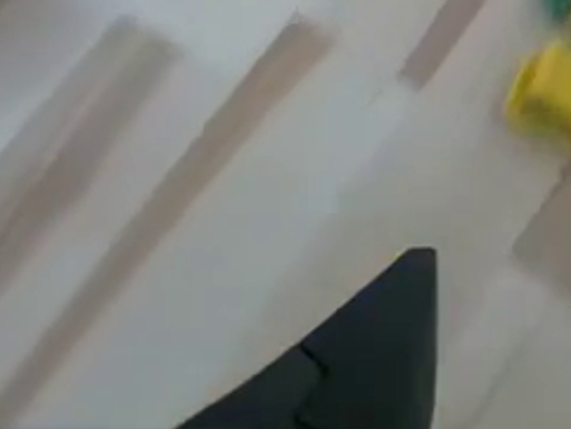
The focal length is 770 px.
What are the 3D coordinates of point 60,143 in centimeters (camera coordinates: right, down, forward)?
(-6.0, -2.0, 22.7)

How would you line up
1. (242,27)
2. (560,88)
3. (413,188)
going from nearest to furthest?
(560,88) < (413,188) < (242,27)

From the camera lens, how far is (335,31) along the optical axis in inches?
8.51

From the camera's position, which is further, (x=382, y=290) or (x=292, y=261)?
(x=292, y=261)

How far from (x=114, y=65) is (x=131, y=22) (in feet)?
0.045

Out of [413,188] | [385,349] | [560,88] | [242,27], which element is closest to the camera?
[385,349]

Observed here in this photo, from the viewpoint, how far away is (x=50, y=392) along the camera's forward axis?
20.9 cm

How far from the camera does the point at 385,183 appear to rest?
20.2 centimetres

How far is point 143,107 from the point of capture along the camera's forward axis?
224mm

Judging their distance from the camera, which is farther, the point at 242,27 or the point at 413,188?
the point at 242,27

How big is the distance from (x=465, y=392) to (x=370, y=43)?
9.6 centimetres

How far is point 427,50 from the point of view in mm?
208

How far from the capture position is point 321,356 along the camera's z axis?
0.247 feet

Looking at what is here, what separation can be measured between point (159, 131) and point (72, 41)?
1.58 inches

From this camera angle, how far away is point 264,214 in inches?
8.17

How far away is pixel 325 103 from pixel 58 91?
0.076 m

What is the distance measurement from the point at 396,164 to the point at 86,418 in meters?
0.098

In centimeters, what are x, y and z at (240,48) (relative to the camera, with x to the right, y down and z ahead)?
(-1.2, -4.7, 22.2)

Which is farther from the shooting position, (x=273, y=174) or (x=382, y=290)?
(x=273, y=174)

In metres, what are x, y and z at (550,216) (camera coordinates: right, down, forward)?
(0.067, 0.001, 0.189)

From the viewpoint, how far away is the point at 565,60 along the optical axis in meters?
0.172

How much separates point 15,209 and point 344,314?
0.524 feet

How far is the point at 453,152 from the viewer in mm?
199
